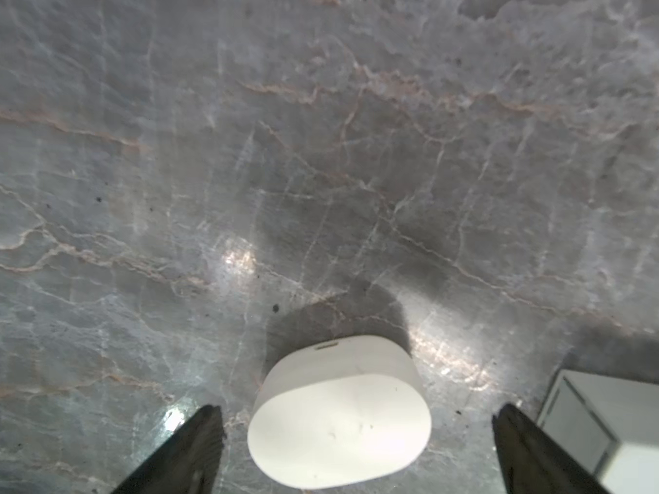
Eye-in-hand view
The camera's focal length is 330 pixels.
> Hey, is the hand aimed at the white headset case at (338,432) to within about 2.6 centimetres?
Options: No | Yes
Yes
